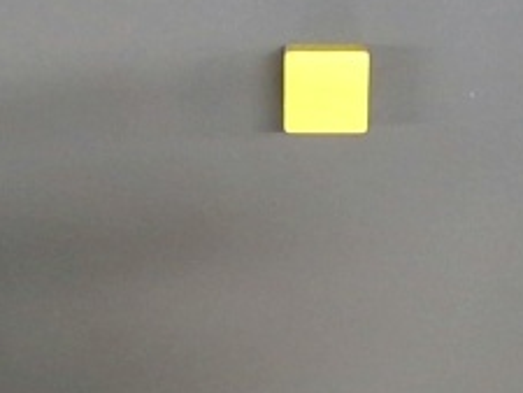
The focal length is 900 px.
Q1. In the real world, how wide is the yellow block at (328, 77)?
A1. 0.049 metres

